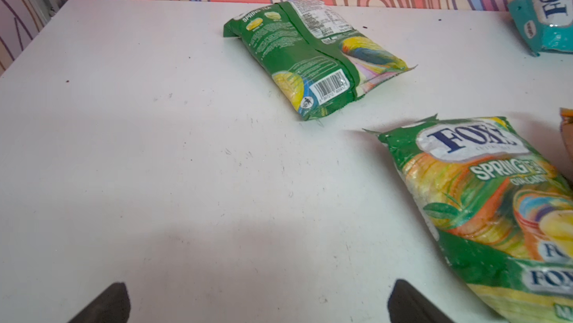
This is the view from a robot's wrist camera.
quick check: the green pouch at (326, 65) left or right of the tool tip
Right.
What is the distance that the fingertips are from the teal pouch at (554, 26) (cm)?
42.9 cm.
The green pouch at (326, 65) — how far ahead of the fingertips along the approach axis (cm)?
18.4 cm.
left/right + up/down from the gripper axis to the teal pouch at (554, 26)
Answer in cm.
Right by 33.9 cm and up by 7.2 cm.
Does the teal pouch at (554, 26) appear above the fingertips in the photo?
Yes.
